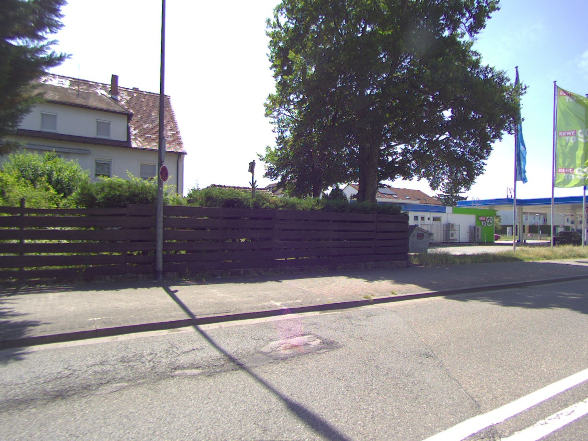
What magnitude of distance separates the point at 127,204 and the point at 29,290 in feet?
8.63

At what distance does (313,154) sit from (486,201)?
33598mm

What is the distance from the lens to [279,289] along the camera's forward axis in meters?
7.90

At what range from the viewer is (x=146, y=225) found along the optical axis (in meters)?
8.77

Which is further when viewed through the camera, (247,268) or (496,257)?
(496,257)

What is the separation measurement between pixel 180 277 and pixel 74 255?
8.12ft

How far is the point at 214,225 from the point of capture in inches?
384

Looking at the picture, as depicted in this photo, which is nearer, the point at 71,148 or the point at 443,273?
the point at 443,273

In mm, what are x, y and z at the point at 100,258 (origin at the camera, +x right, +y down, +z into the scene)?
(-4511, 850, 8247)

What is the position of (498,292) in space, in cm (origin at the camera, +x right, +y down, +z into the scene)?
(491, 166, 891)

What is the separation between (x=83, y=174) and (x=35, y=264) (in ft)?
45.1

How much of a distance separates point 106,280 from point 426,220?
3520 centimetres

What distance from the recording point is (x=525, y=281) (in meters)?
10.8

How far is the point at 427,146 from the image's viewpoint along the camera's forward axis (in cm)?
1959

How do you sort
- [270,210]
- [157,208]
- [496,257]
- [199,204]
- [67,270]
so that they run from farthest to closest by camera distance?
[496,257] → [270,210] → [199,204] → [157,208] → [67,270]

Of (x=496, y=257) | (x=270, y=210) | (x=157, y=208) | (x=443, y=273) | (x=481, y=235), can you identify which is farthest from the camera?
(x=481, y=235)

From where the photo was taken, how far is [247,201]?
415 inches

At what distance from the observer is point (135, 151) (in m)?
25.8

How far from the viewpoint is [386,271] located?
38.2 feet

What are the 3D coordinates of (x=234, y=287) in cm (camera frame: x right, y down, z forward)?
(-136, 146, 815)

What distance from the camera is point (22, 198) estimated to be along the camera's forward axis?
9.07 meters

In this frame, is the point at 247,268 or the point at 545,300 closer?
the point at 545,300

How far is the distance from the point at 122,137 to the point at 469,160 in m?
22.2
